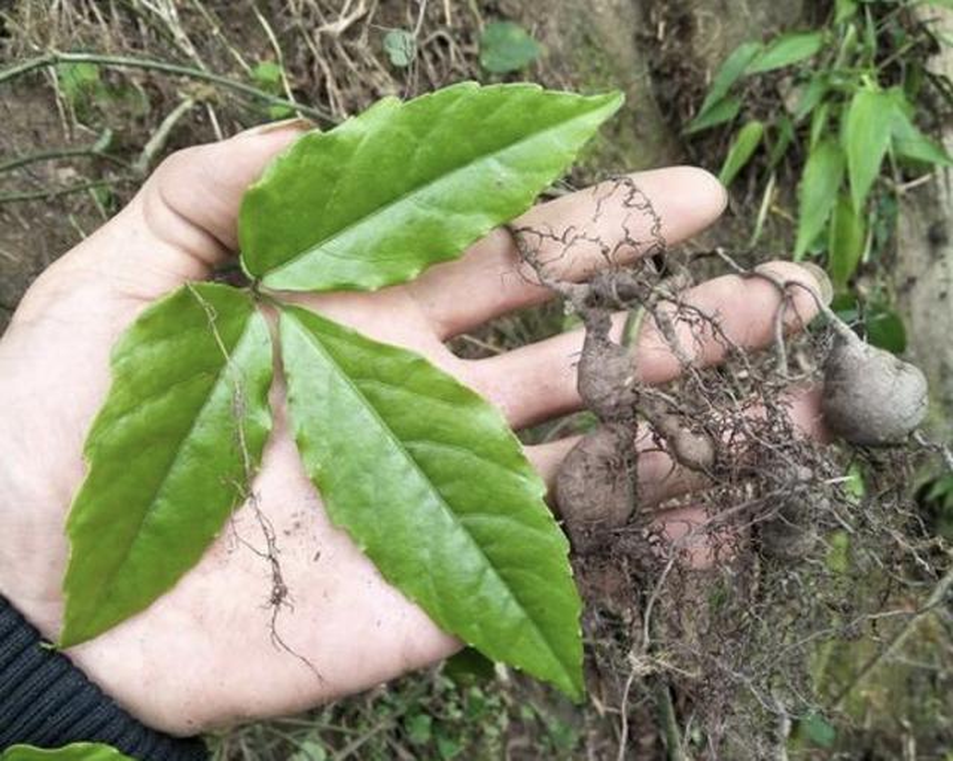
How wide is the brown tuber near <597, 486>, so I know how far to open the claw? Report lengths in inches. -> ~0.7in
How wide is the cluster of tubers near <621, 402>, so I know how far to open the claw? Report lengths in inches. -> ~3.4in
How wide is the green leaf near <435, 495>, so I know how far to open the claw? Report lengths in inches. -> ~1.6in
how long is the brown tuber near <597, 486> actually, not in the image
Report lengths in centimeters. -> ~3.0cm
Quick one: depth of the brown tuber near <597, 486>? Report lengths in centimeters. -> ~40.7cm
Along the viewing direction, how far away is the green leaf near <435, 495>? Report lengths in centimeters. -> ~38.9cm
